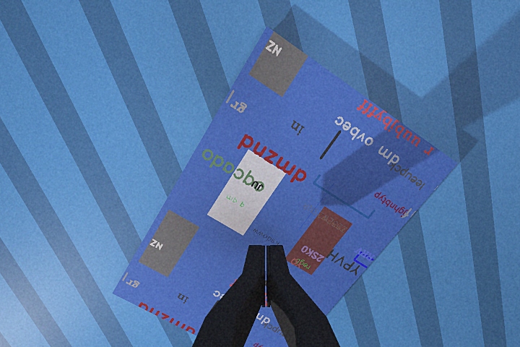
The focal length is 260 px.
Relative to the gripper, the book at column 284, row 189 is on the right.
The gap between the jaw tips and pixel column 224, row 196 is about 51 millimetres.
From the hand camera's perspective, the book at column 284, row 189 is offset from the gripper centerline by 36 millimetres up.
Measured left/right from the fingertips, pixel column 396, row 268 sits 102 millimetres right.
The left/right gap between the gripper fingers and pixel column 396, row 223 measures 93 millimetres right.
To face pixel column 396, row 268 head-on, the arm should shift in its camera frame down.
